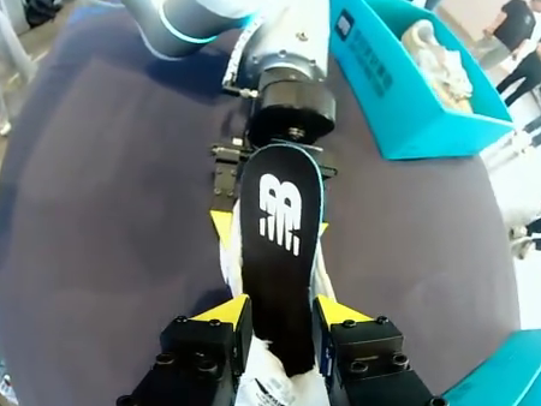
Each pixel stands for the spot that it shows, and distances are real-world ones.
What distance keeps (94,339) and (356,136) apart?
45.7 cm

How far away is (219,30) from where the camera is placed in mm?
254

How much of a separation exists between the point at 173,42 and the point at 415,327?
502mm

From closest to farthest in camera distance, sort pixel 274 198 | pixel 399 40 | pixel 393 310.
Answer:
pixel 274 198, pixel 393 310, pixel 399 40

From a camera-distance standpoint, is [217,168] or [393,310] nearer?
[217,168]

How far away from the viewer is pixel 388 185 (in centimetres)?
34.8

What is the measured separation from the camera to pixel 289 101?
188mm

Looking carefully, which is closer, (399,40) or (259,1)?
(259,1)

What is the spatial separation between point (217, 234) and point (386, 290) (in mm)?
226

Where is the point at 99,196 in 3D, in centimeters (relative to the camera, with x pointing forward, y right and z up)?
(26.7, -21.7, 0.8)

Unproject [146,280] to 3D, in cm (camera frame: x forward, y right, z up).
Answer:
(24.8, -13.9, -8.5)

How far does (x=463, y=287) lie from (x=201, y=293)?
0.402 metres

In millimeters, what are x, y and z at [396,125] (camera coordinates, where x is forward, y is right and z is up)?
(321, 180, 112)

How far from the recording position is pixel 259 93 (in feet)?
0.688

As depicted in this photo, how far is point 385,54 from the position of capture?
0.300m

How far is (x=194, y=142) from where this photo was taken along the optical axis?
1.031ft

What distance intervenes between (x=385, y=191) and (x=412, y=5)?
0.496m

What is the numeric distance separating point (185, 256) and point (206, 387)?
8.68 inches

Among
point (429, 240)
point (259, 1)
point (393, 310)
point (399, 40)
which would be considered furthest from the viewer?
point (399, 40)

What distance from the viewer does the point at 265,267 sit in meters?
0.187

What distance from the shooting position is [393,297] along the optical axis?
0.956 feet

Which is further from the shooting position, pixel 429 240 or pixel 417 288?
pixel 429 240

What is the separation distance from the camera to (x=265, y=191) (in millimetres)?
177
